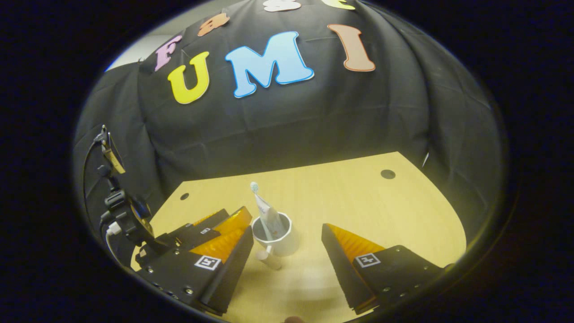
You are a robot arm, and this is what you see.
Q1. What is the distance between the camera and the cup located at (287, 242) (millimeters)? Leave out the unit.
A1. 221

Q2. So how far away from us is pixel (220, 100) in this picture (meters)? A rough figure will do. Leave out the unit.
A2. 0.57

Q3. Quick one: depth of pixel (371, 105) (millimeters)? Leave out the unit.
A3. 491

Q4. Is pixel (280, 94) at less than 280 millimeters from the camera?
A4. no

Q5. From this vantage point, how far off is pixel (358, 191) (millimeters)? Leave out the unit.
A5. 394

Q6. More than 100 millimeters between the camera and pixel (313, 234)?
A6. yes

